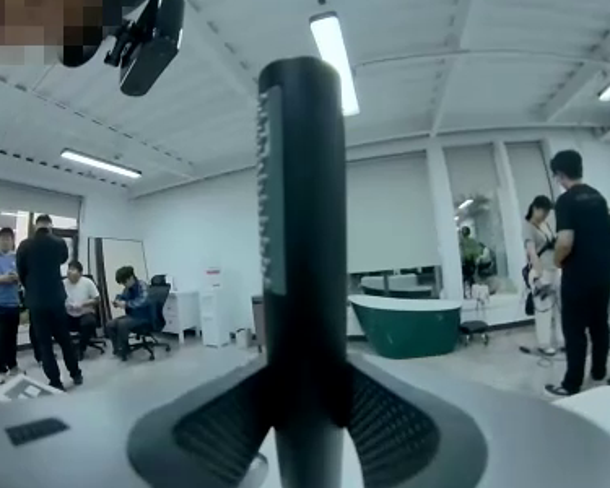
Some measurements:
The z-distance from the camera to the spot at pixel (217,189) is 378cm.
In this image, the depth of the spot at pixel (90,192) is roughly 358cm.
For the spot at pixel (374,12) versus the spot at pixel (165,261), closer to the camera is the spot at pixel (374,12).
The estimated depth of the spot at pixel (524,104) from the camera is 218cm.
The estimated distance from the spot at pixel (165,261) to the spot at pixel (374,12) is 451cm.
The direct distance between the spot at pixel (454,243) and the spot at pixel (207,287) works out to 338cm.
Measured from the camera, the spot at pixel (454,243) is 280cm away.
